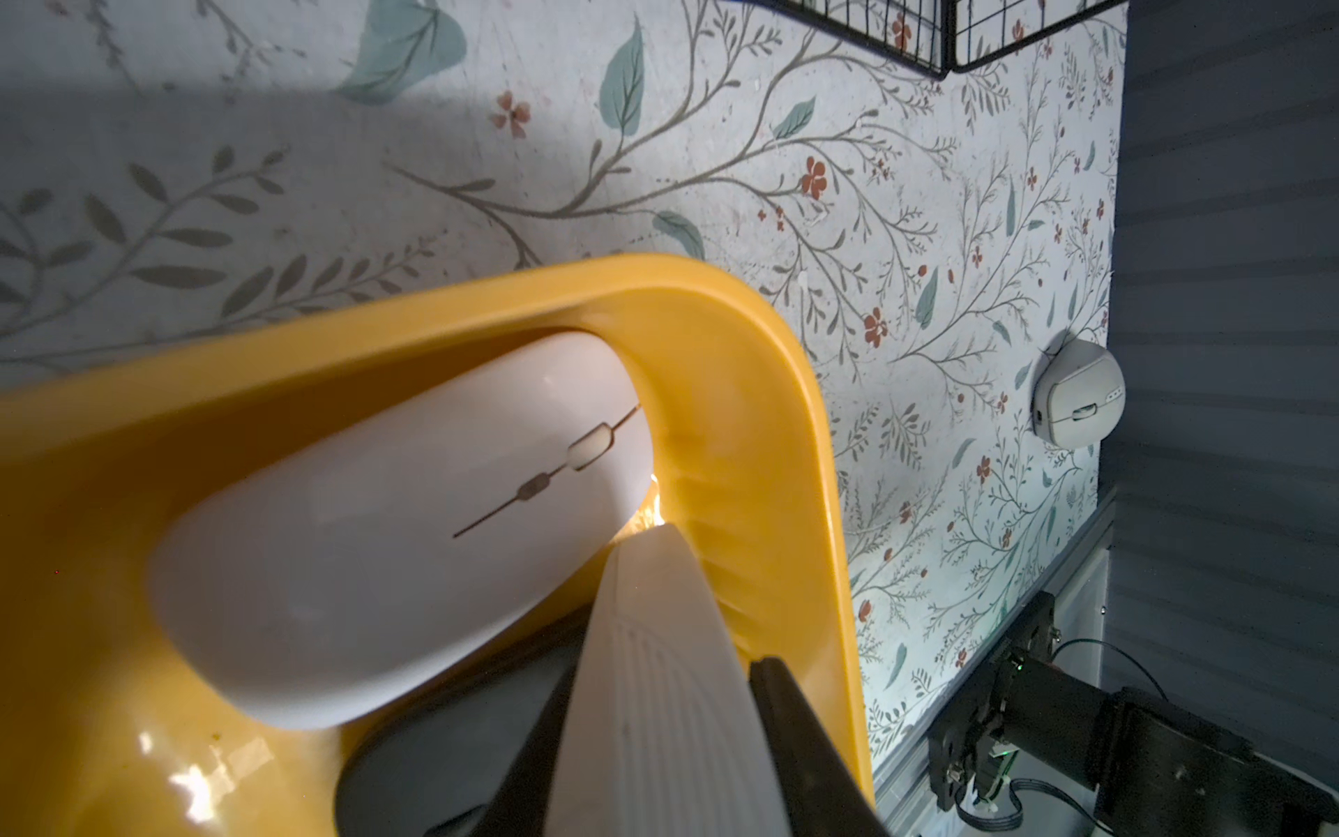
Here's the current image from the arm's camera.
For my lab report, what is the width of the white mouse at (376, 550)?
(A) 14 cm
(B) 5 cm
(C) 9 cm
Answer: (B)
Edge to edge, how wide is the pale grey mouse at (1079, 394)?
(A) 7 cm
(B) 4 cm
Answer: (A)
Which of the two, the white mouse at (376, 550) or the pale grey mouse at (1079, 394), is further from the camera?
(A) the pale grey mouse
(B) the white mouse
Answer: (A)
